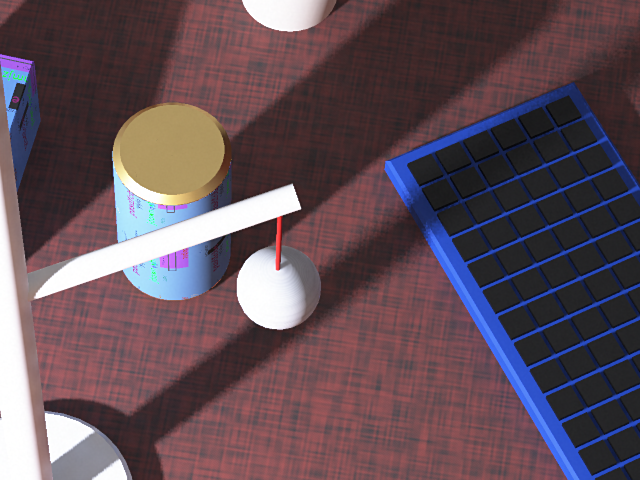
Measured from the camera, the can @ (172, 187) is 1.51 m away.
Along the camera's viewing axis, the surface at (527, 298) is 1.60 m out.
In the depth comparison of the surface at (491, 49) and the ball @ (279, 288), the closer one is the ball @ (279, 288).
Measured from the camera, the farther of the surface at (158, 253) and the surface at (314, 18) is the surface at (314, 18).
